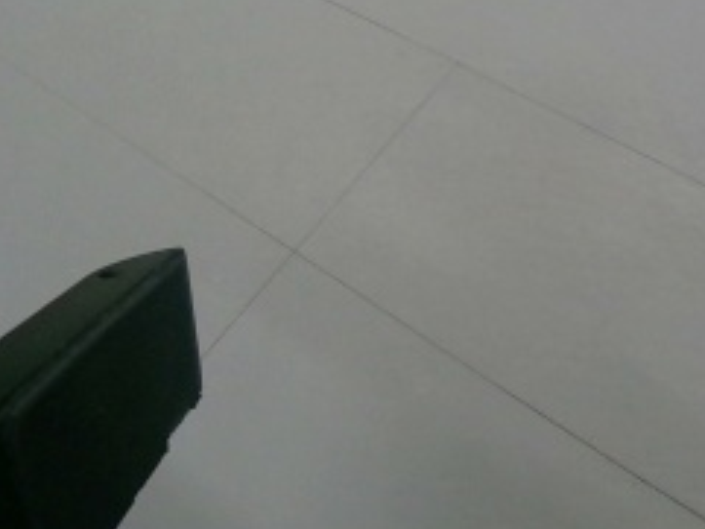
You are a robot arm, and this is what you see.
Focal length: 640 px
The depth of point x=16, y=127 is 10.0 in.
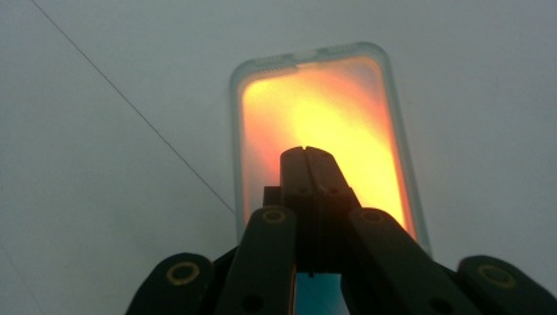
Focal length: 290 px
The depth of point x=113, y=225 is 5.3 in.
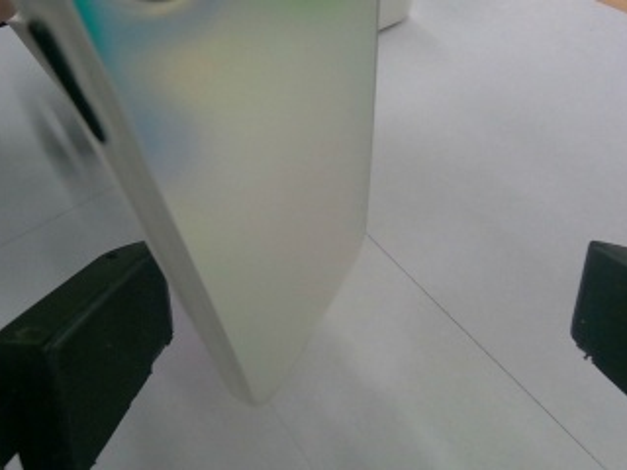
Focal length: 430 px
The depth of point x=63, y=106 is 12.7 in.
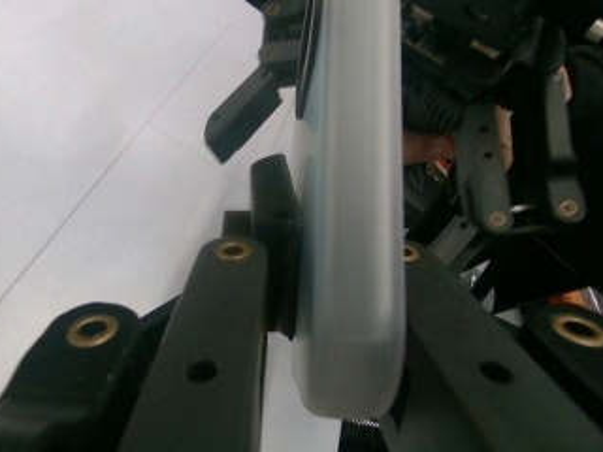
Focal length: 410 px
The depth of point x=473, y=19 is 5.9 in.
